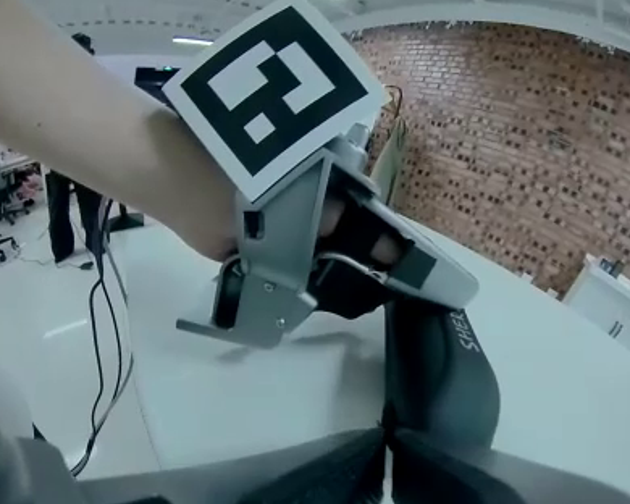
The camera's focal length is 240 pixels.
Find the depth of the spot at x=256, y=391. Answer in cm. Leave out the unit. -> 16.0
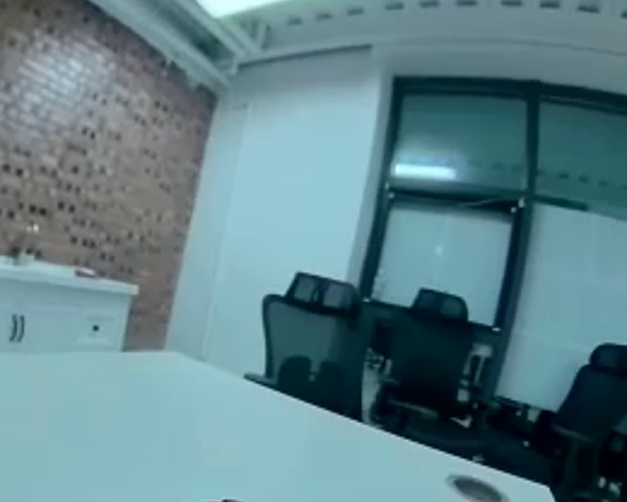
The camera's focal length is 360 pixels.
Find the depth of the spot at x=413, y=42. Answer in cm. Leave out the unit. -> 233.0
